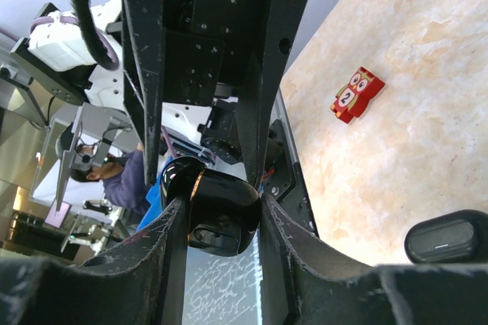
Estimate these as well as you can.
Q1. Along its longest axis, how long is the red owl block, in centimeters? Round it. Spell it out.
A1. seven centimetres

Q2. How far off is the red owl block from whoever took this picture, in centimeters? Round it. Spell it out.
A2. forty centimetres

Q3. distance camera the black charging case
(Unit: centimeters) Round it. Spell it out.
A3. twenty-one centimetres

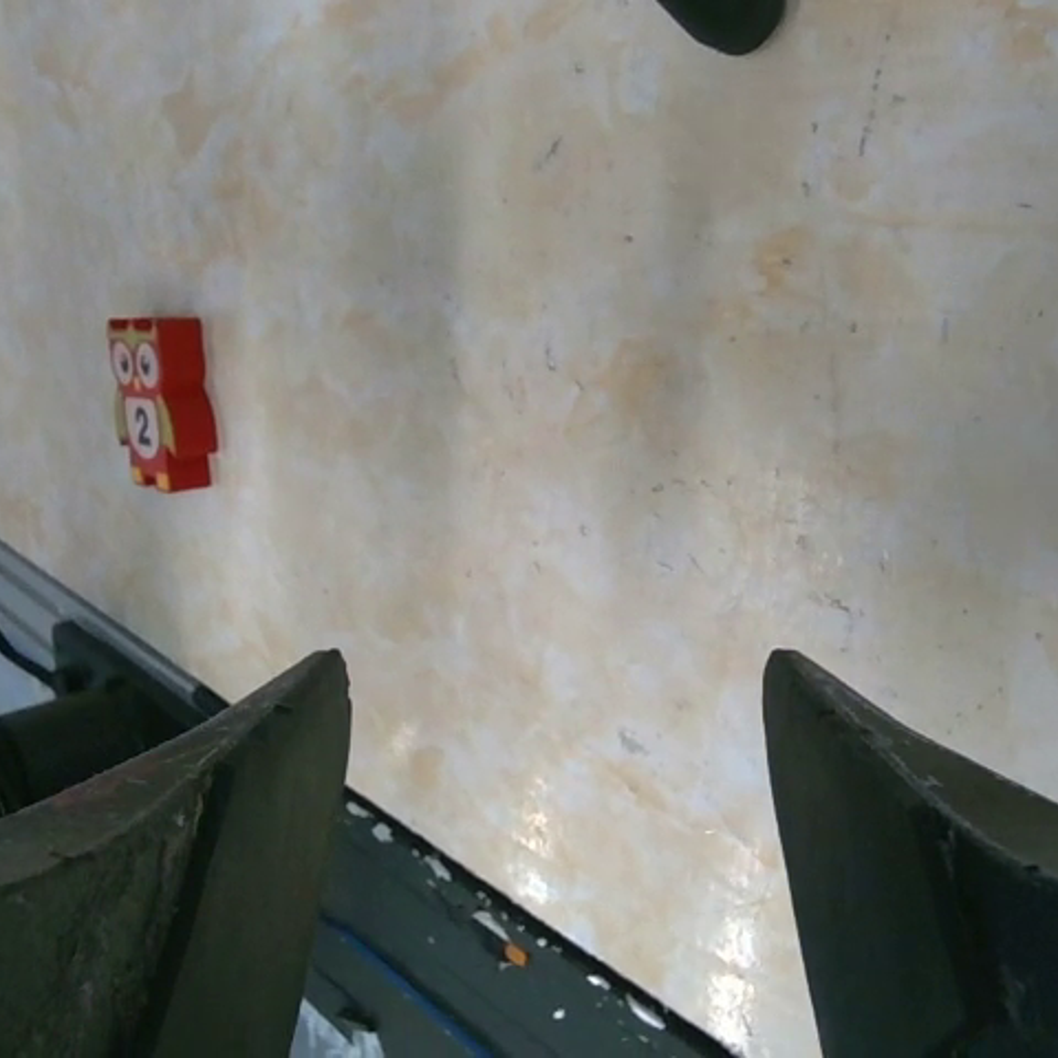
Q4. How far off is the red owl block from whoever took this picture, in centimeters? Round it. Spell it out.
A4. thirty-seven centimetres

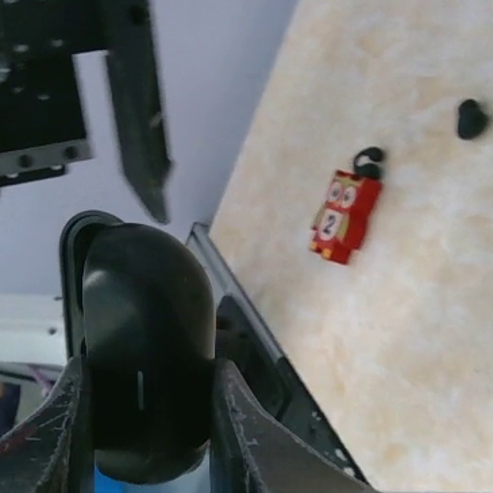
Q5. How far off is the owl block from whoever took this picture, in centimeters? Round it. Spell it out.
A5. forty-five centimetres

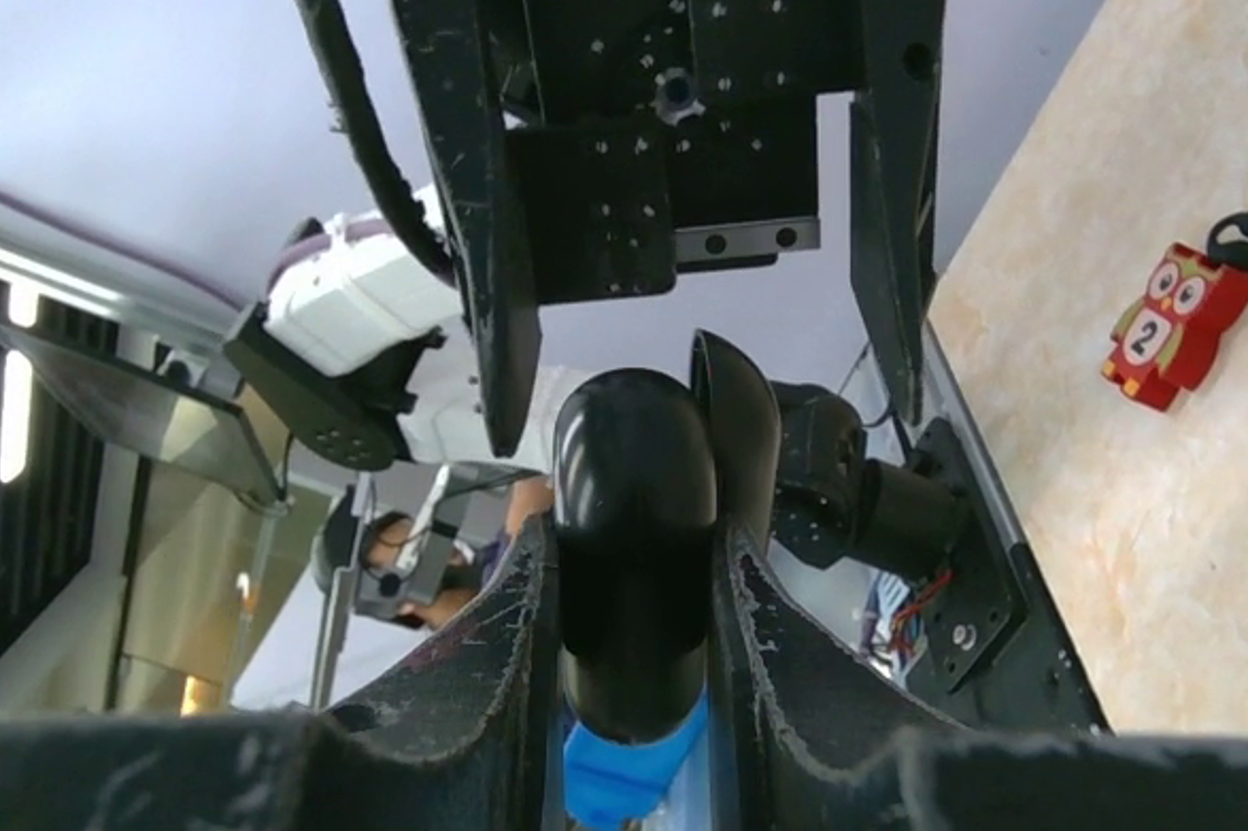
Q6. How far off is the owl block from whoever took this picture, in centimeters? Round it. Spell it out.
A6. forty-one centimetres

